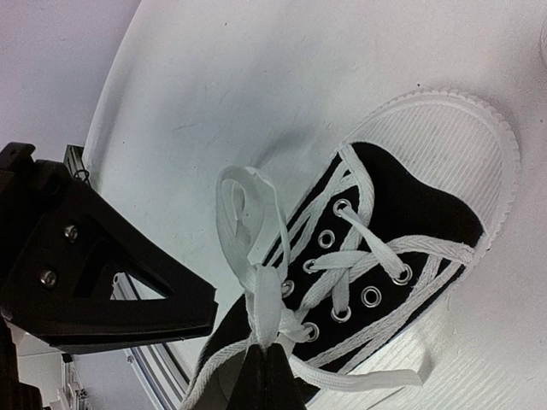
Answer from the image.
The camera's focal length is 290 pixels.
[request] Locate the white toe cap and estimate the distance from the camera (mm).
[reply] column 444, row 145, 103 mm
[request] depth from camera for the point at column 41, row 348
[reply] 1221 mm
